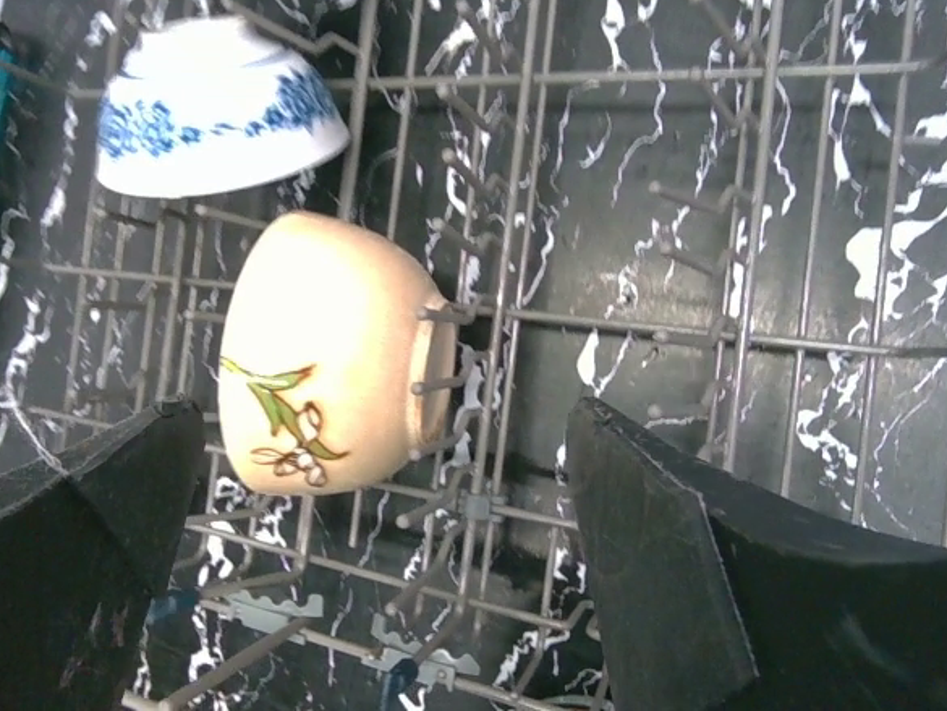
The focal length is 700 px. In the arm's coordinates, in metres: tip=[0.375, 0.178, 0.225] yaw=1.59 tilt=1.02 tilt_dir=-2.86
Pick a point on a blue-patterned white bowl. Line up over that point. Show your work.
Blue-patterned white bowl: at (220, 120)
Spot straight below the gripper: (563, 401)
Offset right in the picture ≈ -0.111 m
Offset up in the picture ≈ 0.115 m
Picture right, in the arm's axes = (cos(yaw), sin(yaw)) = (cos(1.59), sin(1.59)) = (-0.019, 1.000)
Picture up, in the arm's axes = (-sin(yaw), cos(yaw)) = (-1.000, -0.019)
Move = offset right · picture right + offset up · picture up = -0.111 · (-0.019, 1.000) + 0.115 · (-1.000, -0.019) = (-0.113, -0.113) m
Goal = tip + move = (0.375, 0.178) + (-0.113, -0.113) = (0.262, 0.065) m
Distance to move = √((-0.113)² + (-0.113)²) = 0.160 m
Lined up before moving (within 0.02 m)? 0.160 ≥ 0.02, so no
